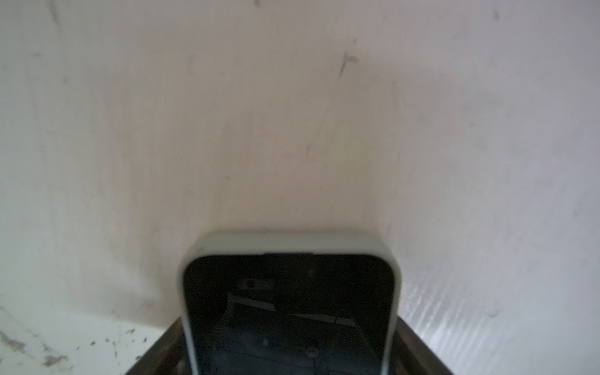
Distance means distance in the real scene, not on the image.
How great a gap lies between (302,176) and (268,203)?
0.57 inches

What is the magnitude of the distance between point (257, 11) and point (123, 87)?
1.69 inches

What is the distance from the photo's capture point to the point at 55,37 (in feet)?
0.205

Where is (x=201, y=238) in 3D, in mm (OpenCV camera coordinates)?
(-35, 17, 81)

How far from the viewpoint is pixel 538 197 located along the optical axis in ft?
0.270

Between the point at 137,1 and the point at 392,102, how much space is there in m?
0.074

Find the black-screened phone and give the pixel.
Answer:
(289,314)

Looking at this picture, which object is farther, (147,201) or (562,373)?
(562,373)

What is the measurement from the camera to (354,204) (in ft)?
0.267

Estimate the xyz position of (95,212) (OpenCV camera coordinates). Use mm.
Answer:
(-70, 8, 77)

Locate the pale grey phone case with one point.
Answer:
(292, 242)

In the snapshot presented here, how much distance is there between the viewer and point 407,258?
8.8 centimetres

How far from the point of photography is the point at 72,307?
0.087 m

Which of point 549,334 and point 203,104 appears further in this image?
point 549,334

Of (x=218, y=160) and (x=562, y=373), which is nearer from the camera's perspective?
(x=218, y=160)

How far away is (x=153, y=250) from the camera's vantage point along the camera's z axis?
0.082m

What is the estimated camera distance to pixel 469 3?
0.216 feet

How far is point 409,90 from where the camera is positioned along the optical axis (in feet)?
0.234

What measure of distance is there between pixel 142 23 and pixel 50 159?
5.0cm
